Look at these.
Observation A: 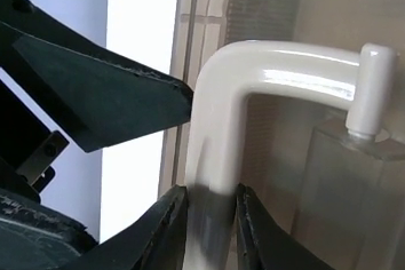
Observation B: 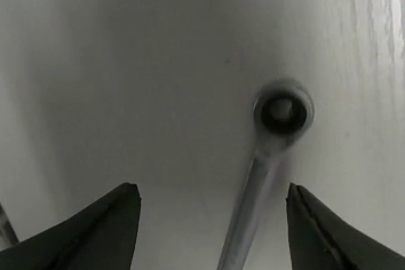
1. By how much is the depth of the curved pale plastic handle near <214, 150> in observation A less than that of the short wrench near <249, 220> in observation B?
5 cm.
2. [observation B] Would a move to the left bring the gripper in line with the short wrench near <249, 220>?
No.
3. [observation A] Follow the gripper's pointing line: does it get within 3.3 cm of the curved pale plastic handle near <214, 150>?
Yes.
